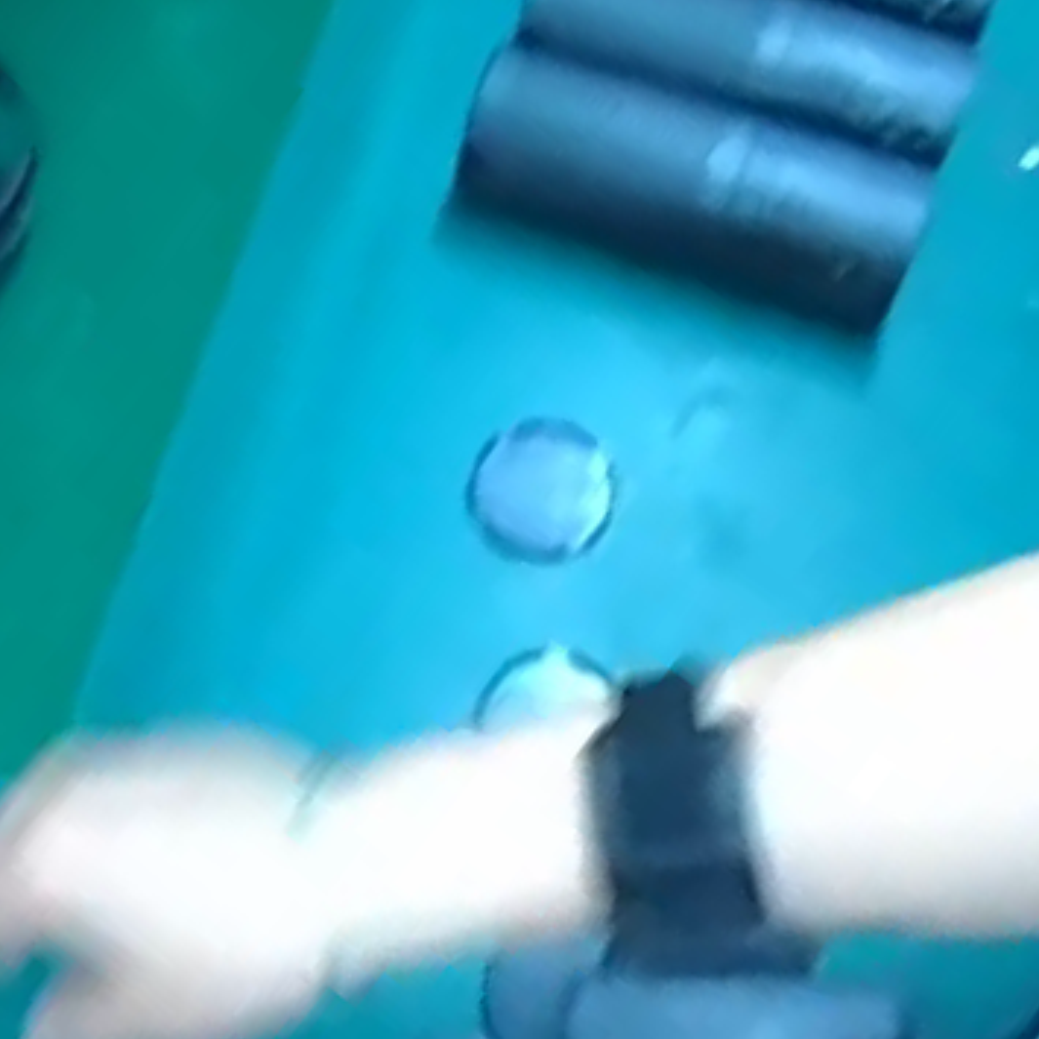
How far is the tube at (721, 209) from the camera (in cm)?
63.2
